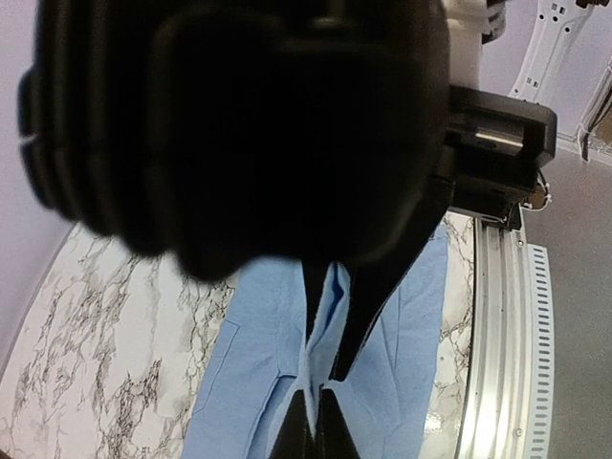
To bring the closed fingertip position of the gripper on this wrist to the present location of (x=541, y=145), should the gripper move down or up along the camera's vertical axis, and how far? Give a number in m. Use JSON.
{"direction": "up", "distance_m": 0.077}

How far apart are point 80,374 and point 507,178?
0.54 m

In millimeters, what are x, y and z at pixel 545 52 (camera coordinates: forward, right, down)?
(280, 287, -226)

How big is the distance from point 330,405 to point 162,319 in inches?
15.59

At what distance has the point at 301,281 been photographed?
0.41 m

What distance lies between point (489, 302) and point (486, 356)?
0.07 meters

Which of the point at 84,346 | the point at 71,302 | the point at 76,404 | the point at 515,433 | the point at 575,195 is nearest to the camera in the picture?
the point at 515,433

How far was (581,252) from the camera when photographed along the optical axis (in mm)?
403

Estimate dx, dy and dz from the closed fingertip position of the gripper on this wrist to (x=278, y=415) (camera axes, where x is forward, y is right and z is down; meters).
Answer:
(0.226, -0.038, 0.145)

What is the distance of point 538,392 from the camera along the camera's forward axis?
0.31 meters

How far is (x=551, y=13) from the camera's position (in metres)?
0.24

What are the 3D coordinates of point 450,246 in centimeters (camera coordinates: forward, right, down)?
(43.2, 19.8, 1.5)

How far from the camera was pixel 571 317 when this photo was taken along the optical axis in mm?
350

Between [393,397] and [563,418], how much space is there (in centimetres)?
24.1

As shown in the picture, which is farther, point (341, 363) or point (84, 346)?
point (84, 346)

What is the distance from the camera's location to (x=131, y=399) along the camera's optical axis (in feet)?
1.13

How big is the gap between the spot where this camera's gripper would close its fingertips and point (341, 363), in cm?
2.1

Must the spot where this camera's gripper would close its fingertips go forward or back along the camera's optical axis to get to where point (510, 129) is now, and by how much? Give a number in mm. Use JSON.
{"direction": "back", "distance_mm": 19}

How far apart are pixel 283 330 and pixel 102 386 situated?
0.28m

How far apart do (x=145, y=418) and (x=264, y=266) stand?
0.860ft

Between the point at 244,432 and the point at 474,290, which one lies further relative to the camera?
the point at 474,290

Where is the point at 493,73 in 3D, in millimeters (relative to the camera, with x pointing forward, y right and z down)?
(515, 361, -323)

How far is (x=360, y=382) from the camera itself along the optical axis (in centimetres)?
33.2

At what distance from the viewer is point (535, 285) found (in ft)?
1.26

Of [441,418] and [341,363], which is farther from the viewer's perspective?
[441,418]

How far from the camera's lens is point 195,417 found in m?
0.32

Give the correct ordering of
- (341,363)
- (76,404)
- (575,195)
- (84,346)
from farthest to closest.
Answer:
(575,195), (84,346), (76,404), (341,363)
